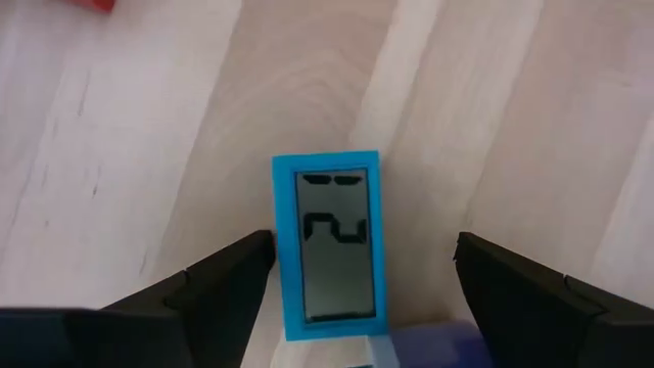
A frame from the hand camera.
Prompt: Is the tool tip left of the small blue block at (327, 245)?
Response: nope

